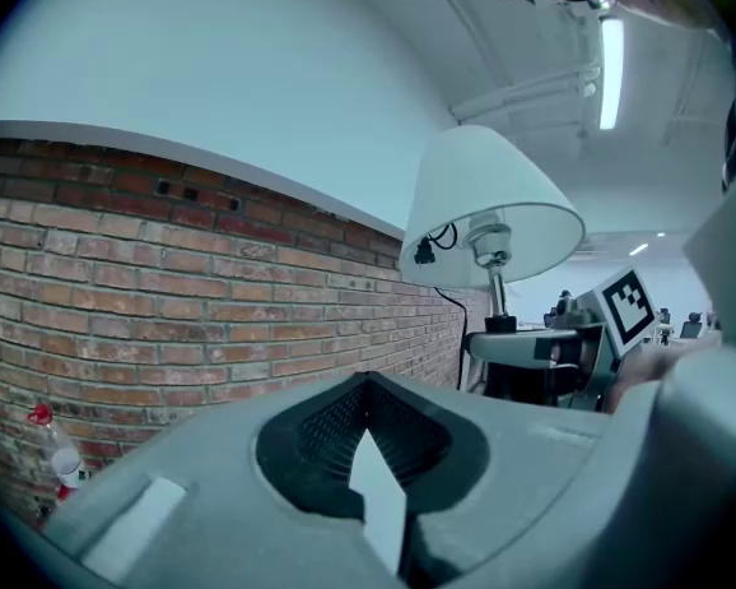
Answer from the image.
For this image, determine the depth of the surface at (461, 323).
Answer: 164.0 cm.
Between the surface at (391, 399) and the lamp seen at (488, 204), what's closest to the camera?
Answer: The surface at (391, 399).
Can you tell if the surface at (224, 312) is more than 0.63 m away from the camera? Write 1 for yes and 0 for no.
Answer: 0
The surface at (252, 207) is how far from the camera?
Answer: 46.5 cm.
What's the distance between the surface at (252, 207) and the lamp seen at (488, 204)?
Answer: 57.0 cm.
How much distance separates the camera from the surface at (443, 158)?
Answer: 17.1 cm.
